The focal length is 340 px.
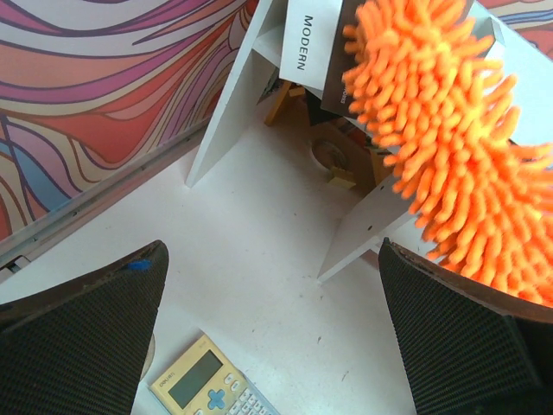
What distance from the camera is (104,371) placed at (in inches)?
3.77

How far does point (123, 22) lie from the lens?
33.5 centimetres

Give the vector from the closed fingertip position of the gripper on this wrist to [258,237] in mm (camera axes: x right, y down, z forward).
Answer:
(-25, 28, 365)

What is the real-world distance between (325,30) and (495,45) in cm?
14.7

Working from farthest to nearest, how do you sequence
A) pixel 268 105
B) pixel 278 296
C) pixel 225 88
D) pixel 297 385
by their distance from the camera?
1. pixel 268 105
2. pixel 278 296
3. pixel 297 385
4. pixel 225 88

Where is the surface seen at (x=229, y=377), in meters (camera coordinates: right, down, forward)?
(-0.052, 0.186, 0.370)

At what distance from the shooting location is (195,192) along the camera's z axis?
508 mm

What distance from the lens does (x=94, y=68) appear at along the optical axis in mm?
344

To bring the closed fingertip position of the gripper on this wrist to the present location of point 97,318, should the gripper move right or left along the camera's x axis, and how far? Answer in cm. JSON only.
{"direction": "left", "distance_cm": 4.7}

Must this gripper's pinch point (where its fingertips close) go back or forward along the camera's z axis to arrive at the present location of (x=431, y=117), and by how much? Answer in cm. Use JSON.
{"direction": "forward", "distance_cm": 6.8}

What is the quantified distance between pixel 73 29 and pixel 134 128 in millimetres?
193

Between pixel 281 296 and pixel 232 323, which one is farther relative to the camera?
pixel 281 296

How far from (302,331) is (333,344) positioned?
0.050 metres

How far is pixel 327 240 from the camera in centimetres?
57.4

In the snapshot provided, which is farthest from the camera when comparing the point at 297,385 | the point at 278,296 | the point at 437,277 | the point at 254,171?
the point at 254,171

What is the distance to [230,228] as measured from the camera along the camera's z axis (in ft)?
1.641

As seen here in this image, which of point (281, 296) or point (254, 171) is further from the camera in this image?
point (254, 171)

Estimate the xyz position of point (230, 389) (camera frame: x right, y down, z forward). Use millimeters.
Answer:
(-50, 196, 364)

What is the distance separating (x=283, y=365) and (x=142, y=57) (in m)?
0.409

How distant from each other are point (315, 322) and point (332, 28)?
370mm

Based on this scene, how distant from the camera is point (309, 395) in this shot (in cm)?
41.3

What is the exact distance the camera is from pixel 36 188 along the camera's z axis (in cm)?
39.0

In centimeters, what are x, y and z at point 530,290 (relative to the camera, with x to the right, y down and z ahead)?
(16.1, 5.3, 21.3)

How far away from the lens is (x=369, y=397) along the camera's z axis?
447mm

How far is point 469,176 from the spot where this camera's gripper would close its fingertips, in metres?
0.146

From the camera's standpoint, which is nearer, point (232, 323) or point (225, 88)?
point (225, 88)

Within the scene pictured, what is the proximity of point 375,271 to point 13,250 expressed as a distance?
522mm
